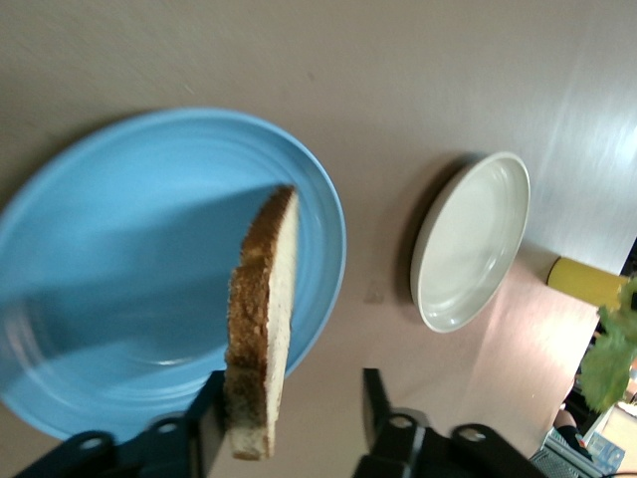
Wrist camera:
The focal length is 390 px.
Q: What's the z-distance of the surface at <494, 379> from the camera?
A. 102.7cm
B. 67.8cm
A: B
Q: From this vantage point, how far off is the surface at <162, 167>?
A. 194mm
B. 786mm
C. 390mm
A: A
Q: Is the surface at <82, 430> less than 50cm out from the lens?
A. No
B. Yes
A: B
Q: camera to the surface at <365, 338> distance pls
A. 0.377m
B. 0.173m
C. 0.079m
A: A
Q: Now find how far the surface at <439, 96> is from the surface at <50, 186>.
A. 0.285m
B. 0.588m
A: A
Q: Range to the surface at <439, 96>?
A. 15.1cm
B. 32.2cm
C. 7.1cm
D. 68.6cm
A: B
